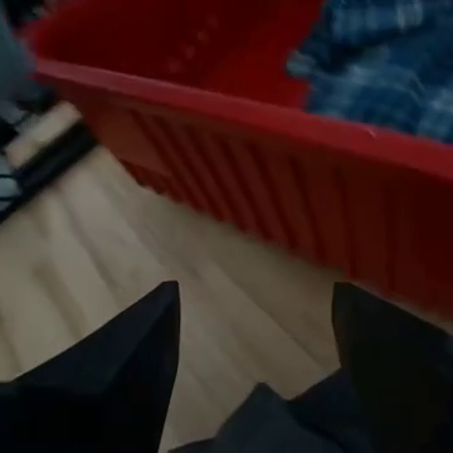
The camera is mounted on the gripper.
tool tip to the plaid shirt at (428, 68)	38.2 cm
